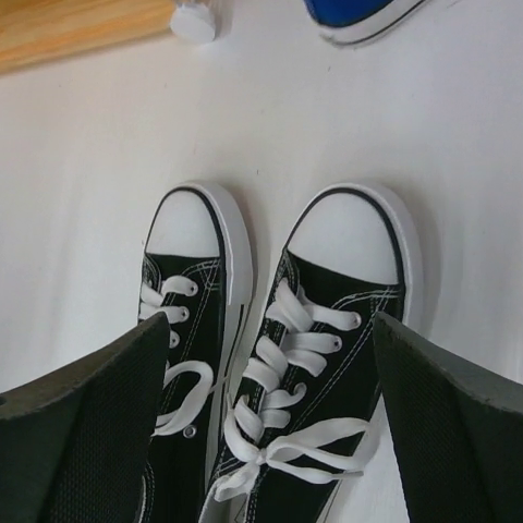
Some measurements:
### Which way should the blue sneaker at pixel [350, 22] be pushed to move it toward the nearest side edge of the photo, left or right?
right

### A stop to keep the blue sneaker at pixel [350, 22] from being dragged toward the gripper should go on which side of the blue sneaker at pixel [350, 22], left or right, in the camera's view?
left

